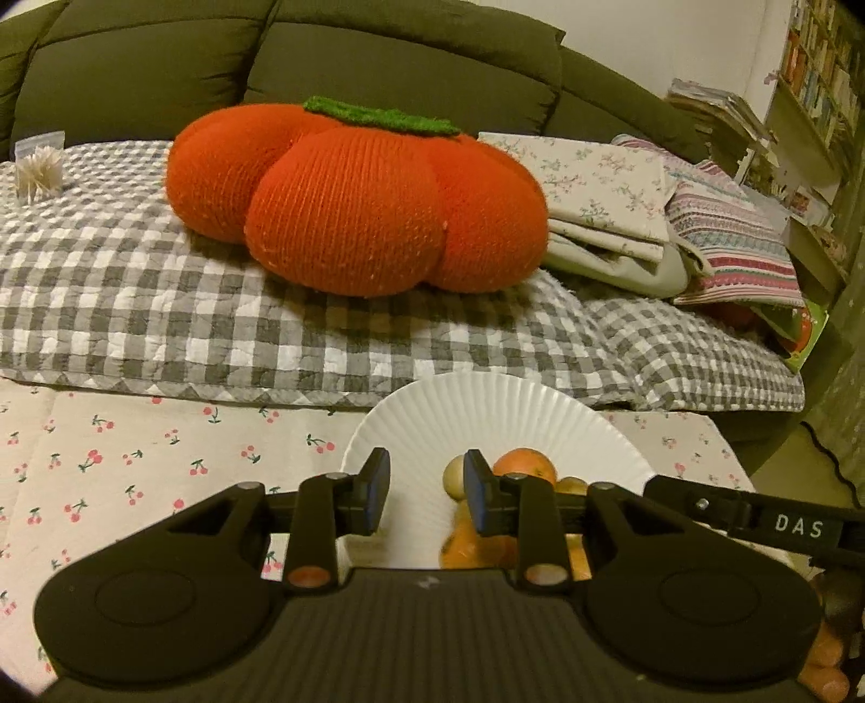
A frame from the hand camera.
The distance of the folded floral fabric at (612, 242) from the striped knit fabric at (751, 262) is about 26.3 centimeters.
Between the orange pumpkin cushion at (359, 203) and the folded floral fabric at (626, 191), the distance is 42.7 centimeters.
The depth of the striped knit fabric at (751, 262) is 45.2 centimeters.
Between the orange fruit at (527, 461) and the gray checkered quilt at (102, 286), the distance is 30.5 centimeters.
